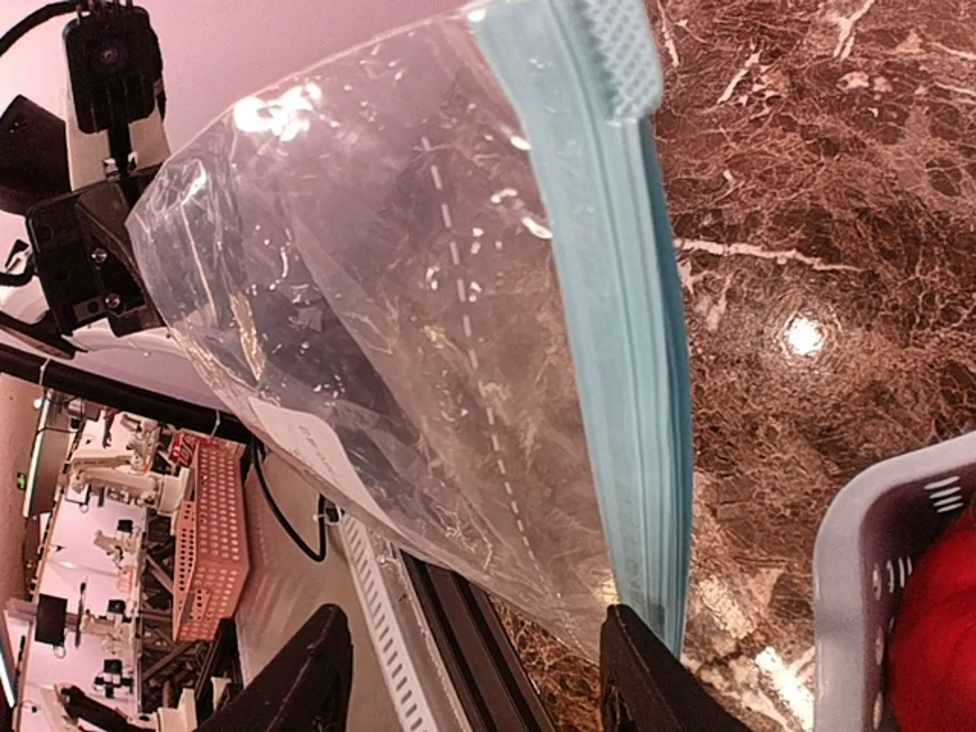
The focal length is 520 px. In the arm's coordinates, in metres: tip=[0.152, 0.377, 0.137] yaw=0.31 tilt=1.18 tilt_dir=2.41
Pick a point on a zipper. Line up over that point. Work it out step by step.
Zipper: at (633, 305)
Where the gripper would land: (744, 603)
Error right in the picture ≈ 0.053 m (measured in the arm's xy plane; from this camera angle, the point appears left of the landing spot)
Error up in the picture ≈ 0.042 m
Picture right, in the arm's axes = (cos(yaw), sin(yaw)) = (cos(0.31), sin(0.31)) = (0.952, 0.305)
Picture up, in the arm's axes = (-sin(yaw), cos(yaw)) = (-0.305, 0.952)
Move = error right × picture right + error up × picture up = 0.053 × (0.952, 0.305) + 0.042 × (-0.305, 0.952) = (0.038, 0.056) m
Goal = tip + move = (0.152, 0.377) + (0.038, 0.056) = (0.190, 0.433) m
Distance to move = √(0.038² + 0.056²) = 0.068 m
Lined up to begin with (within 0.02 m)? 0.068 ≥ 0.02, so no
